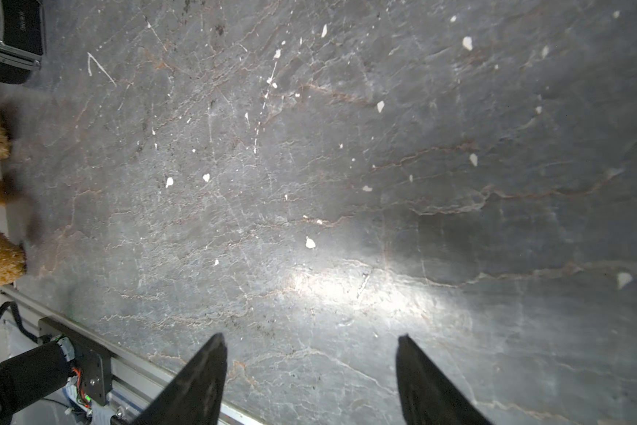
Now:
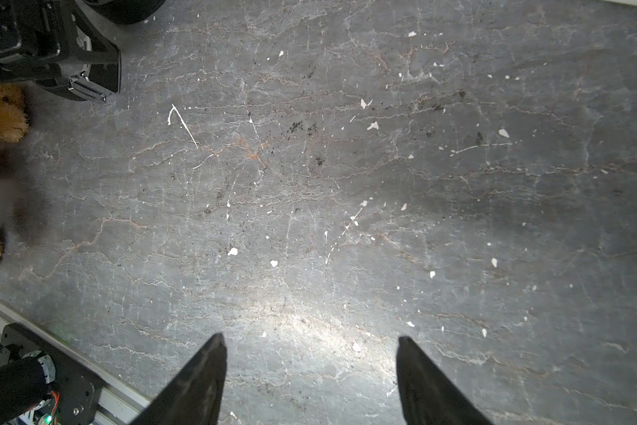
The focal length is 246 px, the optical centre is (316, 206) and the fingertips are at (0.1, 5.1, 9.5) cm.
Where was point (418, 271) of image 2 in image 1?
[361, 111]
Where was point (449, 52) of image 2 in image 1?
out of view
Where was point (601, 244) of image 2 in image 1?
out of view
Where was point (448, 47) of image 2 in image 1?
out of view
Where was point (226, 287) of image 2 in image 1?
[173, 223]
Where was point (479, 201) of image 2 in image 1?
out of view
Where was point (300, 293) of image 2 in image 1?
[238, 201]
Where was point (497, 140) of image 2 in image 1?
out of view
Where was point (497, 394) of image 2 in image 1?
[514, 247]
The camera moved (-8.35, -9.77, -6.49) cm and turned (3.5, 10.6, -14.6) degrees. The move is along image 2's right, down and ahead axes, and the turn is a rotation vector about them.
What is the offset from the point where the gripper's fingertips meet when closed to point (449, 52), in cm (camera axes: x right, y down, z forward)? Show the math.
In image 1: out of view, so can't triangulate
Estimated depth ≈ 23.2 cm
Right of the camera ≈ 12.6 cm
Down from the camera ≈ -13.5 cm
From the fingertips = (right, down, depth) − fingertips = (12.6, -13.5, 23.2) − (0.1, 5.1, 9.5) = (12.5, -18.6, 13.7) cm
Is that point where the fingertips would close? no
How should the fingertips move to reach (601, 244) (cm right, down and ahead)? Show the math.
In image 1: out of view, so can't triangulate
Estimated depth ≈ 19.5 cm
Right of the camera ≈ 22.7 cm
Down from the camera ≈ 2.9 cm
From the fingertips = (right, down, depth) − fingertips = (22.7, 2.9, 19.5) − (0.1, 5.1, 9.5) = (22.6, -2.2, 10.0) cm
Is that point where the fingertips would close? no
